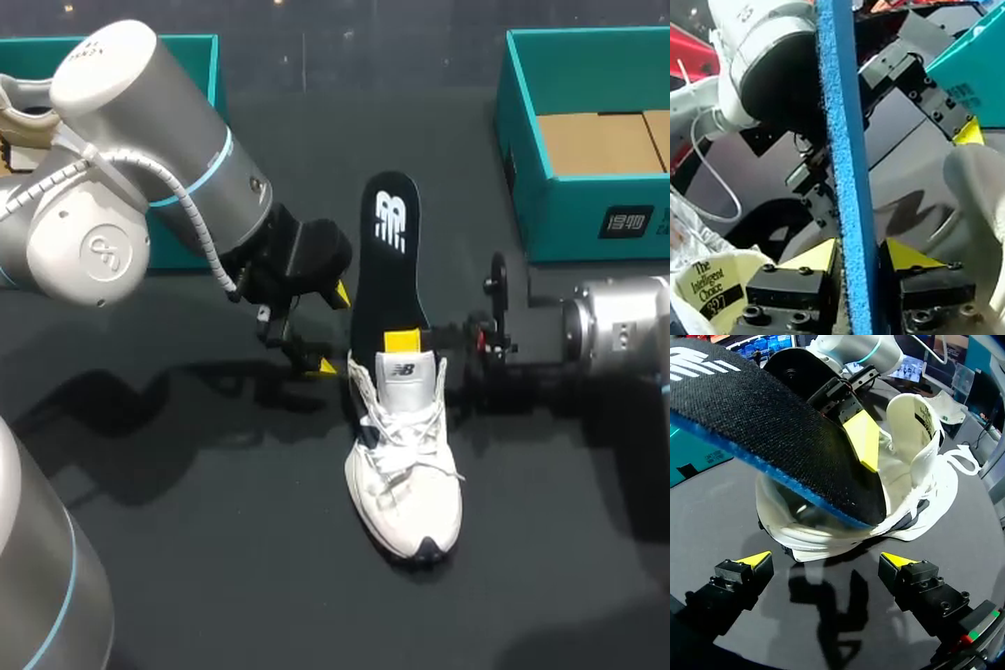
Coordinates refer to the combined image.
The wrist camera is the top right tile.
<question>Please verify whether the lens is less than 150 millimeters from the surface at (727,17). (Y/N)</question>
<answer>N</answer>
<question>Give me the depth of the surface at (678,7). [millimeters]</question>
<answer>From where the picture was taken, the surface at (678,7) is about 4458 millimeters away.</answer>
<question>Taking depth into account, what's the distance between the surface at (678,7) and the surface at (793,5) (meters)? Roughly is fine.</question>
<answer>The distance separating the surface at (678,7) and the surface at (793,5) is roughly 6.43 meters.</answer>
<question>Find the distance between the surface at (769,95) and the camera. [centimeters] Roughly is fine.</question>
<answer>The surface at (769,95) is at a depth of 16 centimeters.</answer>
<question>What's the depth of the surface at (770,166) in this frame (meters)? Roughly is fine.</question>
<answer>Relative to the camera, the surface at (770,166) sits at a depth of 2.71 meters.</answer>
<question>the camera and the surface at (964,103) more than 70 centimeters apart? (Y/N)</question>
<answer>N</answer>
